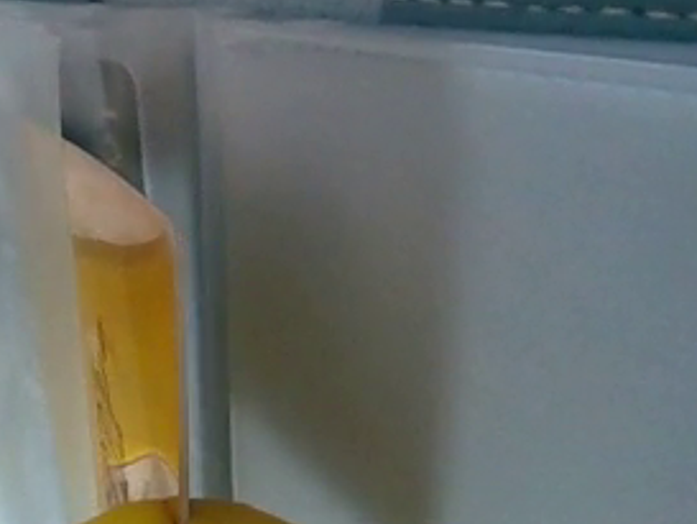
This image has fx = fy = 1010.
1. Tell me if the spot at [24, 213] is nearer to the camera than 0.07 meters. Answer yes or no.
no
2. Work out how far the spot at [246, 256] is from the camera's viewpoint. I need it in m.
0.108 meters
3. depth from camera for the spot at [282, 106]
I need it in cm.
9.8 centimeters
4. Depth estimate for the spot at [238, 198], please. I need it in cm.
10.6 centimeters
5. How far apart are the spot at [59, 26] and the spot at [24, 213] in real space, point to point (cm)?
2.6 centimeters
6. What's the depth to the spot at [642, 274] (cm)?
7.8 centimeters
